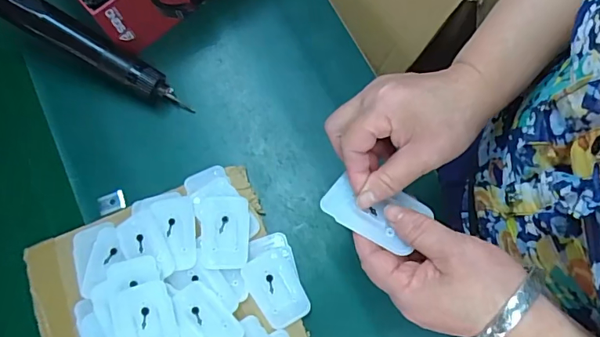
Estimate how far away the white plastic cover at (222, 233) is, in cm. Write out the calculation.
Edges: (222, 196), (222, 269)
Actual span: about 7.1 cm
Span in pixels = 269 - 196 = 73 px
Focal length: about 470 px
Distance = focal length * actual span / span in pixels = 470 * 7.1 / 73 = 45.7 cm
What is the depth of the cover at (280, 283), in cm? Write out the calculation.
Edges: (262, 253), (291, 324)
Actual span: about 7.3 cm
Span in pixels = sqrt((291 - 262)^2 + (324 - 253)^2) = 77 px
Distance = focal length * actual span / span in pixels = 470 * 7.3 / 77 = 44.6 cm
